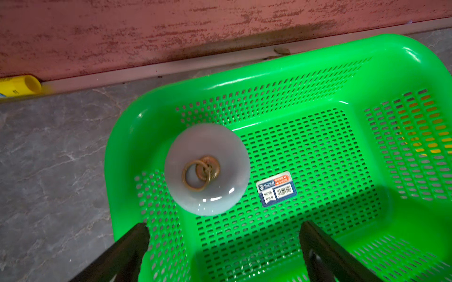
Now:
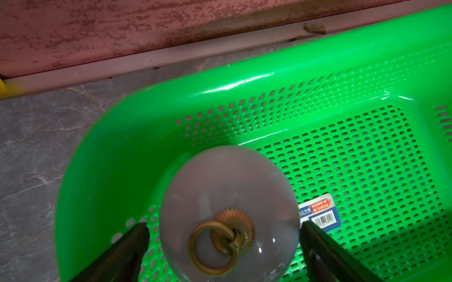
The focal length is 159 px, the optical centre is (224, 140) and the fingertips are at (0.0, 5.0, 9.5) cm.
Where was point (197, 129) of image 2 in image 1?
[189, 116]
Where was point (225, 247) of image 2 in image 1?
[203, 176]
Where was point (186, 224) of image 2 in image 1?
[181, 164]
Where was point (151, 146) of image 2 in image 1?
[159, 124]
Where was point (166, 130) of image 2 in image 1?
[169, 115]
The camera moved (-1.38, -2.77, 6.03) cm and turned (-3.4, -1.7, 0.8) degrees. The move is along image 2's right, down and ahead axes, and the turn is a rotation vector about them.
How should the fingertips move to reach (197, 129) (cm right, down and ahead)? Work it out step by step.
In image 1: (189, 116)
Lens distortion: small, but non-square pixels can throw off triangulation
Estimated depth ≈ 12.2 cm
Right of the camera = (x - centre x) * depth / focal length = (197 - 224) * 12.2 / 159 = -2.1 cm
Down from the camera = (y - centre y) * depth / focal length = (129 - 140) * 12.2 / 159 = -0.8 cm
From the fingertips = (right, down, depth) - fingertips = (-2.1, -0.8, 12.2) - (0.0, 5.0, 9.5) = (-2.1, -5.8, 2.7) cm
Would closing now pinch that exact spot? no
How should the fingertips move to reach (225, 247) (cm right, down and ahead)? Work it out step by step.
In image 1: (203, 176)
Lens distortion: small
Corrected for the turn = (203, 176) rotated by (3.4, 1.7, -0.8) degrees = (208, 166)
Disparity in y = 166 - 247 = -81 px
Pixels from centre = 166 - 140 = 26 px
Depth = (focal length * move down - pixels from centre * move ahead) / disparity = (159 * (-2.77) - 26 * 6.03) / (-81) = (-440.43 - 156.78) / (-81) = -597.21 / (-81) = 7.4 cm
Right of the camera ≈ 0.1 cm
Down from the camera ≈ 4.7 cm
From the fingertips = (right, down, depth) - fingertips = (0.1, 4.7, 7.4) - (0.0, 5.0, 9.5) = (0.1, -0.3, -2.1) cm
Would closing now pinch that exact spot? maybe
